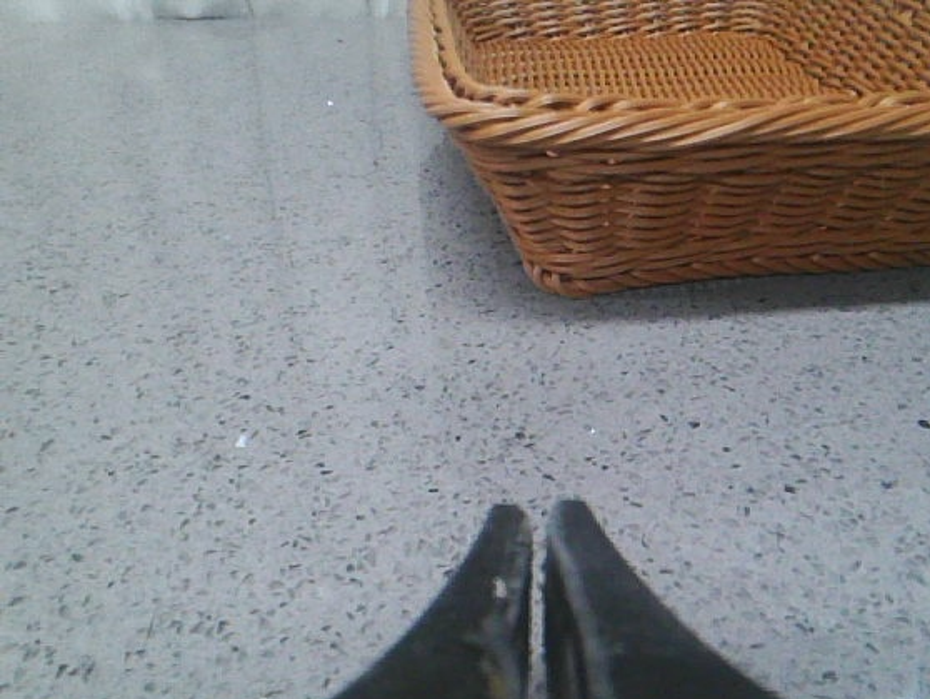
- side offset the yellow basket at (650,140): 3.1 cm to the right
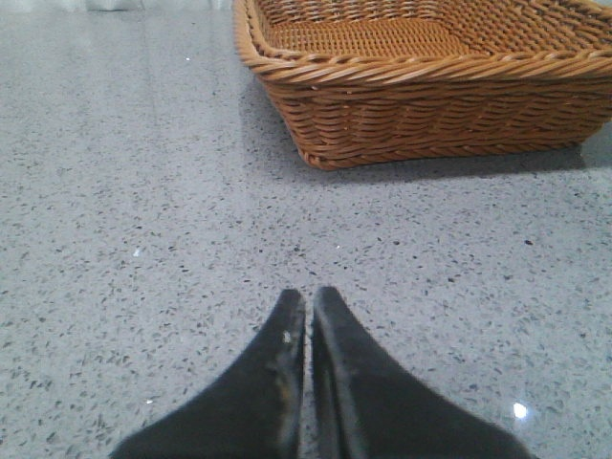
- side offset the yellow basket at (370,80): 3.0 cm to the right
